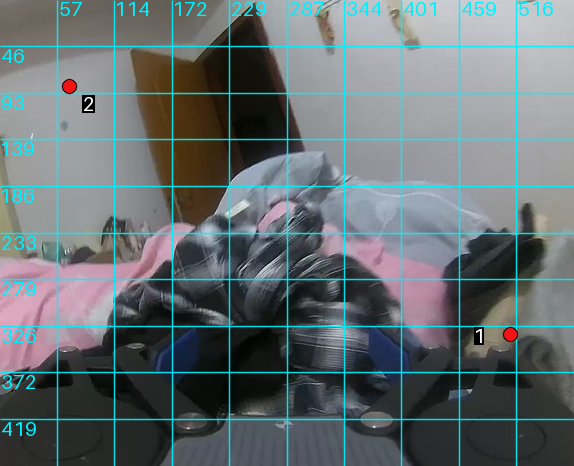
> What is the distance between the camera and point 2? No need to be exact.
about 164cm
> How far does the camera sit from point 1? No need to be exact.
about 23cm
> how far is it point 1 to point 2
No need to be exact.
about 249cm
